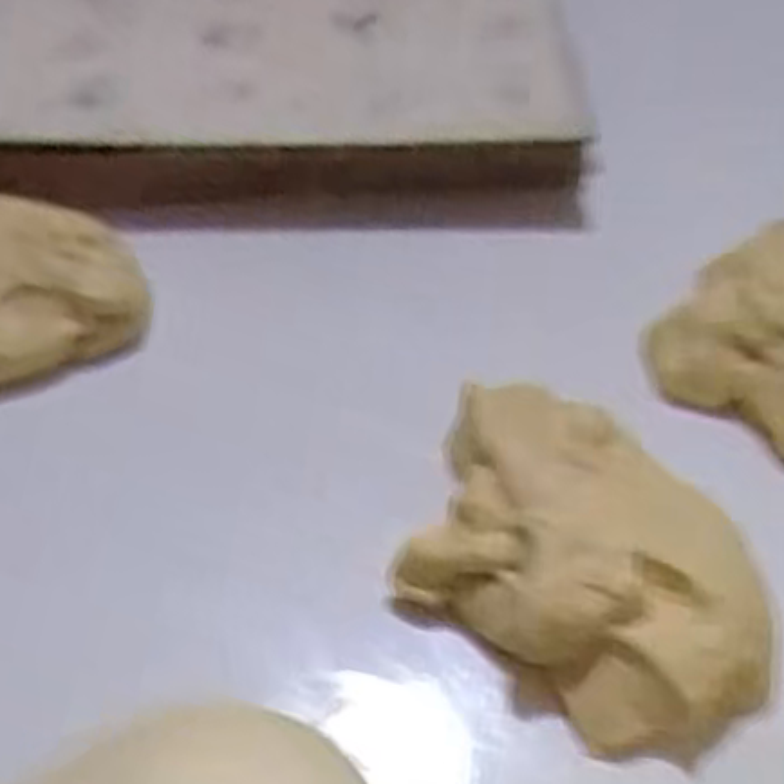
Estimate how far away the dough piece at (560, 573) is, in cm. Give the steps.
Opposite edges: (447, 443), (770, 693)
Real size: about 23.6 cm
Apparent size = sqrt((770 - 447)^2 + (693 - 443)^2) = 408 px
Focal length: about 1210 px
Distance = focal length * real size / apparent size = 1210 * 23.6 / 408 = 70.0 cm
